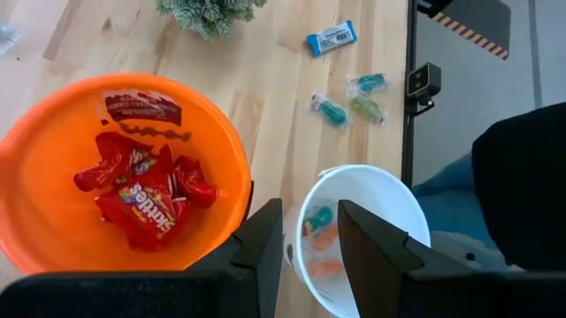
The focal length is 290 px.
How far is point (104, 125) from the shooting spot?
0.827 ft

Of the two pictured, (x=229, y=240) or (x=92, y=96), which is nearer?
(x=229, y=240)

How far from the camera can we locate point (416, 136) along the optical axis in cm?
52.9

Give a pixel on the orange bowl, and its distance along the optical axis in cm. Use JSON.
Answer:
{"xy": [53, 124], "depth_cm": 20.8}

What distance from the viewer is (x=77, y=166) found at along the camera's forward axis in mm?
253

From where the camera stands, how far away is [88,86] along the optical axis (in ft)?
0.689

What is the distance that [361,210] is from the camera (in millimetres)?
95

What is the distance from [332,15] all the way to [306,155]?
250 mm

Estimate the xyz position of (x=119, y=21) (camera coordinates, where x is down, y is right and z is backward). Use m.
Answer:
(-0.179, -0.211, -0.361)

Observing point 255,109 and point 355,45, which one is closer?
point 255,109

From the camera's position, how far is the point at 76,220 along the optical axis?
0.820 ft

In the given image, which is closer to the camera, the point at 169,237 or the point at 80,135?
the point at 80,135

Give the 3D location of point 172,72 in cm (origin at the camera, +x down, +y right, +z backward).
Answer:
(-11.4, -14.5, -36.7)

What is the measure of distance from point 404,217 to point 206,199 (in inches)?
8.37

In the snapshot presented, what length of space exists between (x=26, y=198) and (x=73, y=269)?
0.060 m

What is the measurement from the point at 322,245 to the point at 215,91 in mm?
244

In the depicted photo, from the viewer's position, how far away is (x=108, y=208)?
266 millimetres

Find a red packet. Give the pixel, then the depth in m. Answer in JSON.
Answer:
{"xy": [146, 208], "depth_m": 0.275}

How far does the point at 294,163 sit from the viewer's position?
392 mm
